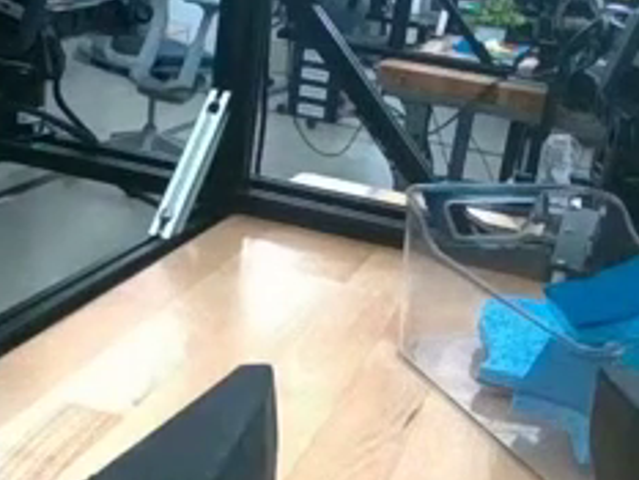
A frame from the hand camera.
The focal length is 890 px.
**Question:** Estimate the camera's range to point column 286, row 12. I need it in cm.
**Answer:** 80.8 centimeters

**Question:** Say how far point column 223, row 330 is from point column 286, row 12. I need it in cm.
**Answer:** 36.4 centimeters

**Question:** Measure how far point column 102, row 401 and point column 17, row 445 are from each other. I need it in cm.
**Answer:** 5.4 centimeters

**Question:** Would you say point column 102, row 401 or point column 377, row 207 is farther from the camera?
**Answer:** point column 377, row 207

**Question:** Estimate the distance between the camera and point column 223, row 330. I need it in cm.
**Answer:** 55.6 centimeters

**Question:** So how far away from us is point column 371, row 113 in this picture? I need it in cm.
**Answer:** 81.9 centimeters

**Question:** For this image, determine the depth of point column 17, row 445. I need it in cm.
**Answer:** 41.8 centimeters

**Question:** What distance is point column 157, row 382 from the camera at? I need it in cm.
**Answer:** 48.6 centimeters

